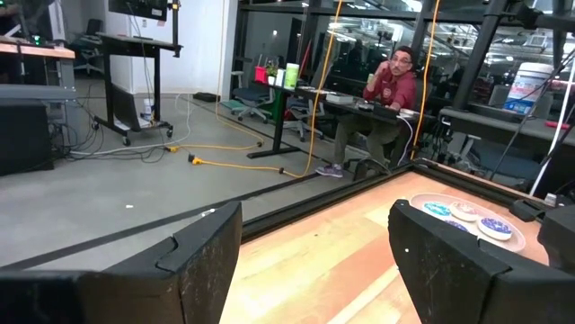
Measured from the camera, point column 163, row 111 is 363.7 cm away.
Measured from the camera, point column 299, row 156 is 307.9 cm away.
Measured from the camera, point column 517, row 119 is 98.3 cm away.
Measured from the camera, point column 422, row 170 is 77.9 cm away.
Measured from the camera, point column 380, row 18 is 331.9 cm away.
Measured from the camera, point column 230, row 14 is 396.2 cm away.
